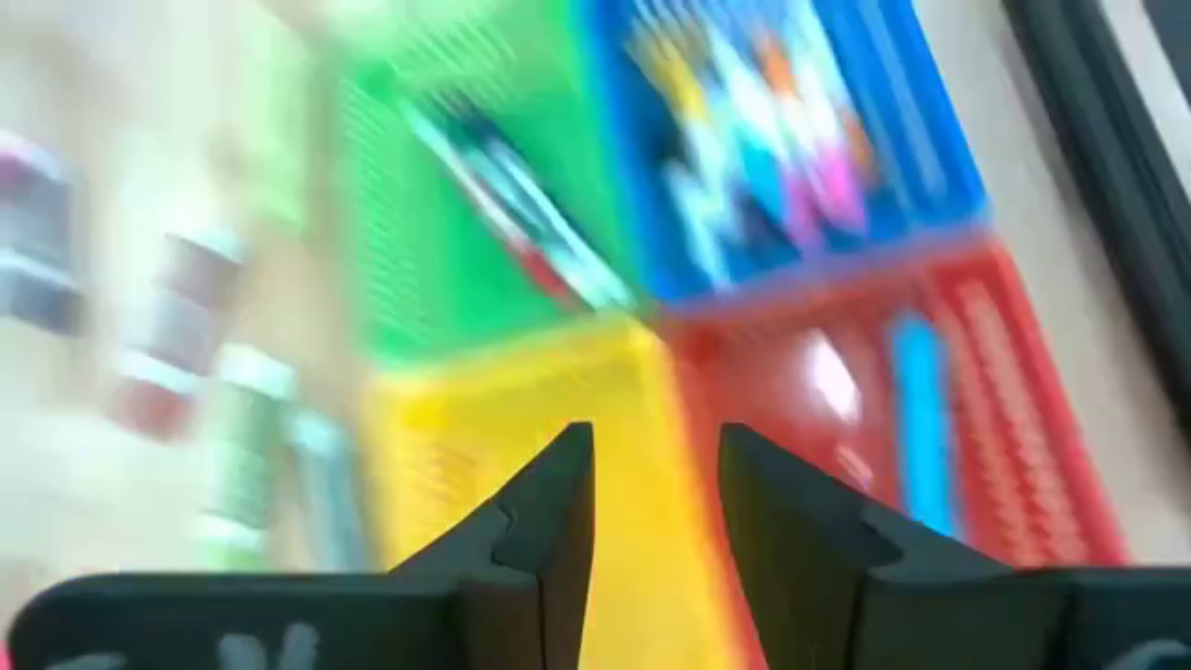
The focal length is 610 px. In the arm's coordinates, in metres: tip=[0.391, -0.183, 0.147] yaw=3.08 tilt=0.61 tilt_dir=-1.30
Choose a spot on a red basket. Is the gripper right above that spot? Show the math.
Red basket: pixel (1035, 518)
Where the gripper would land: (695, 456)
Offset right in the picture ≈ 0.104 m
Offset up in the picture ≈ -0.020 m
Picture right, in the arm's axes = (cos(yaw), sin(yaw)) = (cos(3.08), sin(3.08)) = (-0.998, 0.062)
Picture up, in the arm's axes = (-sin(yaw), cos(yaw)) = (-0.062, -0.998)
Move = offset right × picture right + offset up × picture up = 0.104 × (-0.998, 0.062) + (-0.020) × (-0.062, -0.998) = (-0.103, 0.026) m
Goal = tip + move = (0.391, -0.183) + (-0.103, 0.026) = (0.288, -0.157) m
Length of the move = √((-0.103)² + 0.026²) = 0.106 m
Lined up (within 0.02 m)? 0.106 ≥ 0.02, so no
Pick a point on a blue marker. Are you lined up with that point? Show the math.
Blue marker: pixel (920, 350)
Where the gripper would land: (695, 456)
Offset right in the picture ≈ 0.082 m
Offset up in the picture ≈ 0.038 m
Picture right, in the arm's axes = (cos(yaw), sin(yaw)) = (cos(3.08), sin(3.08)) = (-0.998, 0.062)
Picture up, in the arm's axes = (-sin(yaw), cos(yaw)) = (-0.062, -0.998)
Move = offset right × picture right + offset up × picture up = 0.082 × (-0.998, 0.062) + 0.038 × (-0.062, -0.998) = (-0.084, -0.033) m
Goal = tip + move = (0.391, -0.183) + (-0.084, -0.033) = (0.307, -0.216) m
Length of the move = √((-0.084)² + (-0.033)²) = 0.090 m
Lined up (within 0.02 m)? 0.090 ≥ 0.02, so no
